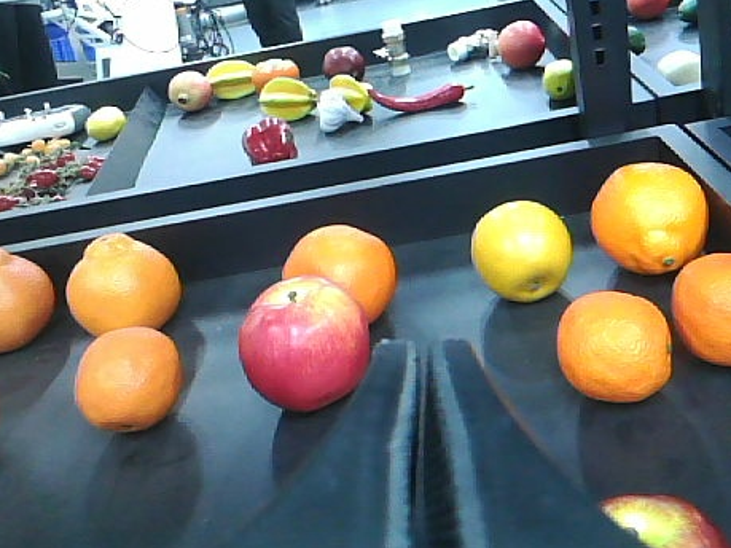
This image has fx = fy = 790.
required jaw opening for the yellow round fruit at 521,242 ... 8.2 cm.
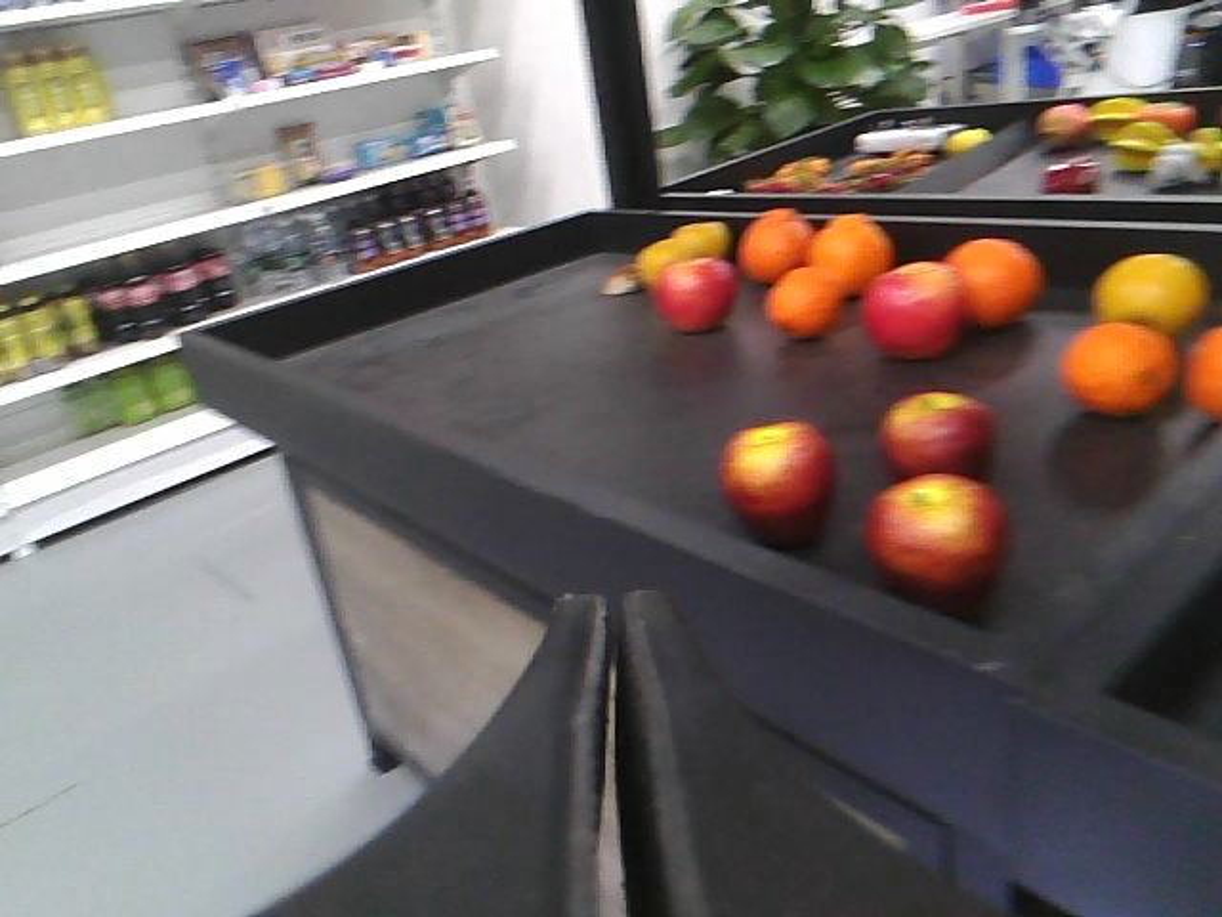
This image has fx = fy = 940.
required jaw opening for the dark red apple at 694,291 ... 9.9 cm.
